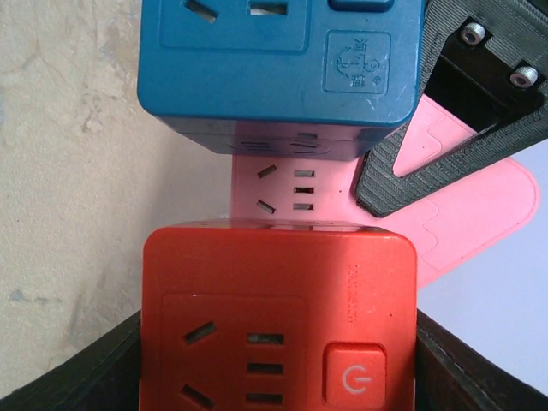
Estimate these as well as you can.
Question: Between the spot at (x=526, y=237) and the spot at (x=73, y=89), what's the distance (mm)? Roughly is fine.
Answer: 586 mm

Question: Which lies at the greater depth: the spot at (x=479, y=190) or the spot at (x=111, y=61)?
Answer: the spot at (x=111, y=61)

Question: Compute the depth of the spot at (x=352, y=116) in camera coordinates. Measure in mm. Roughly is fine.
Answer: 72 mm

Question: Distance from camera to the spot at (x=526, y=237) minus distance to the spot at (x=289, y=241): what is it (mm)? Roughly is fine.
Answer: 422 mm

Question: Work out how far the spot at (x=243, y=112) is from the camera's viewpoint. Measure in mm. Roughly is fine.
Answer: 73 mm

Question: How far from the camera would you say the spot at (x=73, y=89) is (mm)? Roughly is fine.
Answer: 194 mm

